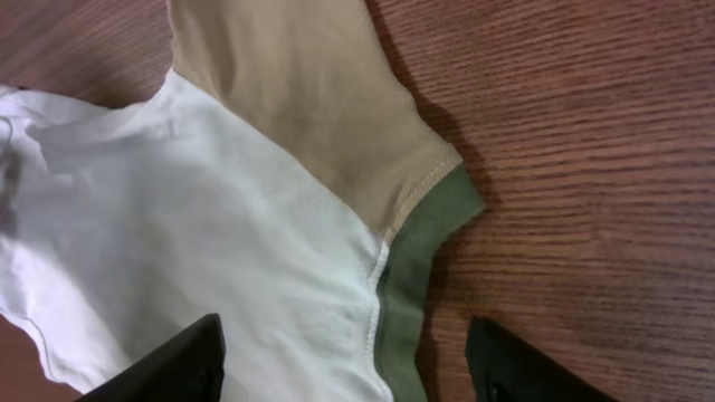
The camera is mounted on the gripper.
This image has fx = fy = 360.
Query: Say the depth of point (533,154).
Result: Estimated at 11.0 centimeters.
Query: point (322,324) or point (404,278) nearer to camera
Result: Point (404,278) sits closer.
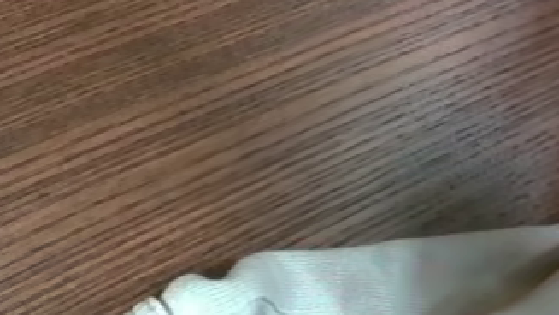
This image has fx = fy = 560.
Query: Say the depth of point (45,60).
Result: Estimated at 11.5 centimeters.
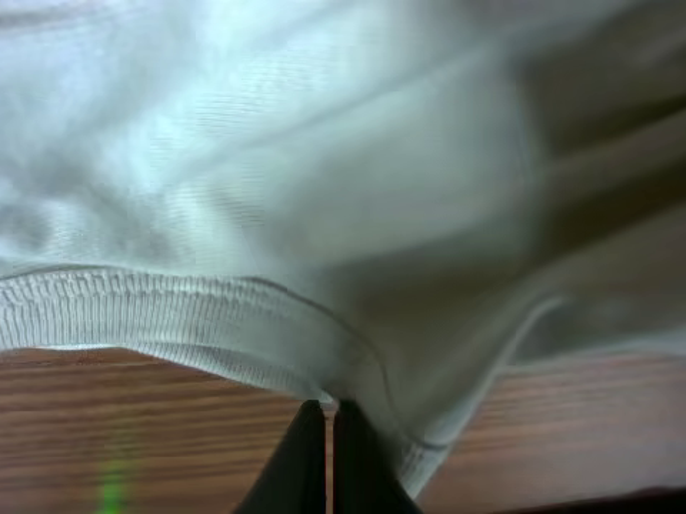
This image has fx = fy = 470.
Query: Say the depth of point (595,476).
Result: Estimated at 23.4 centimeters.
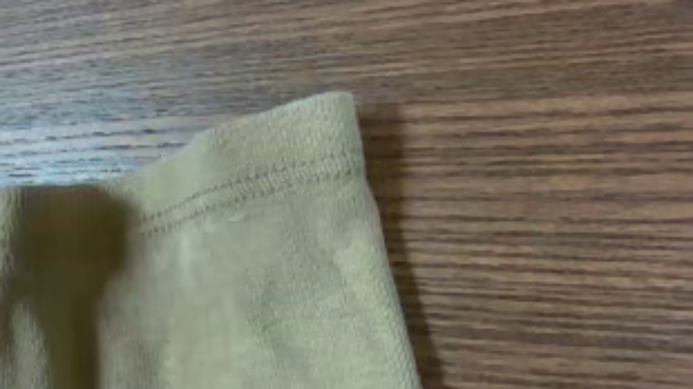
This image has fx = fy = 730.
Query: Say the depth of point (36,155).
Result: Estimated at 14.6 centimeters.
